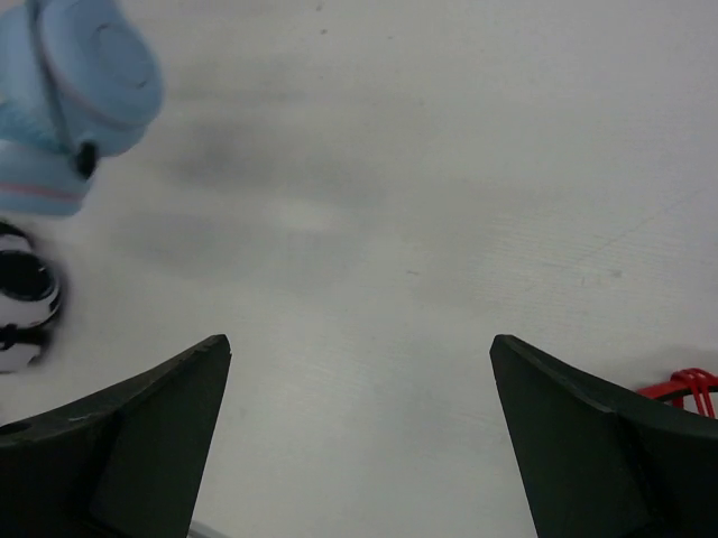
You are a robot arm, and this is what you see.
- Estimate how far from the lens the blue cups at pixel (73, 95) is. In centimetres, please.
- 24.3 cm or so.
- Estimate how far from the lens point (392, 19) is. In centimetres, please.
- 39.7 cm or so.
- Estimate how far from the lens point (383, 314) is. In centimetres, please.
- 37.2 cm or so.
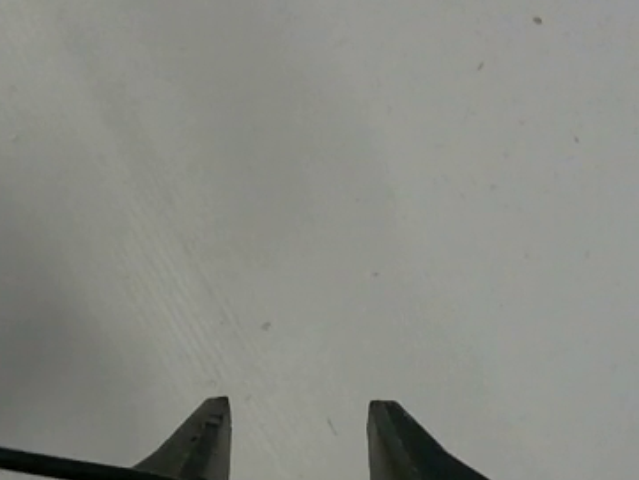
- Estimate how far from the lens point (177, 390) is. In centimetres, please.
- 32.8 cm or so.
- Estimate how far from the lens point (269, 376) is. In centimetres, please.
- 34.3 cm or so.
- Estimate how far from the lens point (177, 280) is. In centimetres, please.
- 33.1 cm or so.
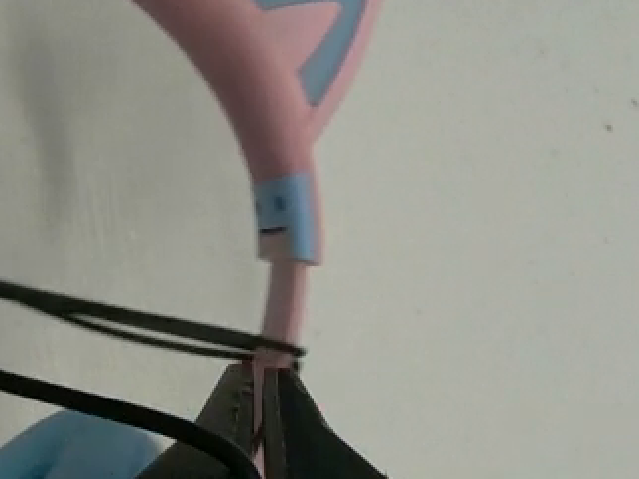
- Estimate how far from the lens point (340, 60) is. In centimetres, please.
- 20.8 cm or so.
- Estimate how far from the lens point (4, 100) is. In centimetres, please.
- 32.2 cm or so.
- Estimate how far from the lens point (568, 372) is. In centimetres, please.
- 50.1 cm or so.
